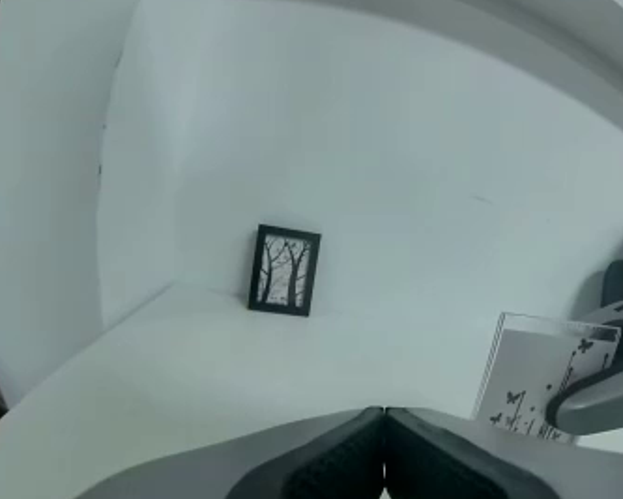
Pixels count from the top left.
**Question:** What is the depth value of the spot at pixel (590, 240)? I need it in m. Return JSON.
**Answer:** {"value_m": 0.466}

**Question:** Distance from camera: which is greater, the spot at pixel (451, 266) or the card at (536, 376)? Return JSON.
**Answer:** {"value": "spot at pixel (451, 266)"}

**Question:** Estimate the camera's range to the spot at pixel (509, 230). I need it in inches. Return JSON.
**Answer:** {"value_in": 19.1}

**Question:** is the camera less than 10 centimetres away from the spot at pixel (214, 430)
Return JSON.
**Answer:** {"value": false}

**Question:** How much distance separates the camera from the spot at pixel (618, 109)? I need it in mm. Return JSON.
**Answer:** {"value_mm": 397}

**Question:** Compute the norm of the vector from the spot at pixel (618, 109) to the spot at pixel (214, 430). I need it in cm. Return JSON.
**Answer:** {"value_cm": 99.1}

